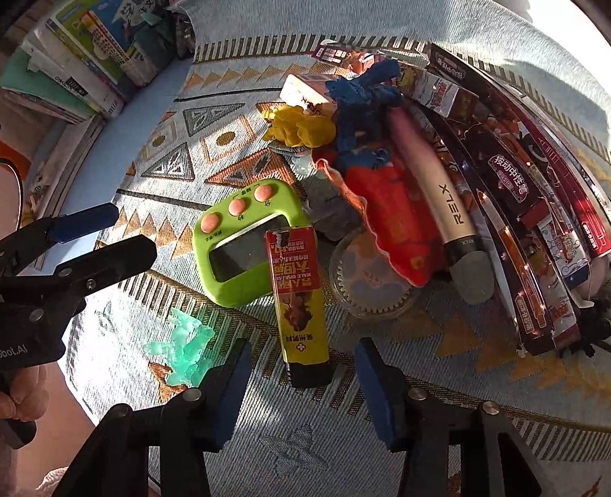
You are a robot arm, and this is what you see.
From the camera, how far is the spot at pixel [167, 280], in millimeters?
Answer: Around 170 mm
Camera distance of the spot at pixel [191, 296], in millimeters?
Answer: Around 161 mm
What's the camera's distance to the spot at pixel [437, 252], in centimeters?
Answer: Around 10.1 cm
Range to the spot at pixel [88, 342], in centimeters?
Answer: Around 18.1 cm
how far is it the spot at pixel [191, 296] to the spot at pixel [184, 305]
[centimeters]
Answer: Around 0.8 cm
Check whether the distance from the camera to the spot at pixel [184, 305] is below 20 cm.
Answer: Yes
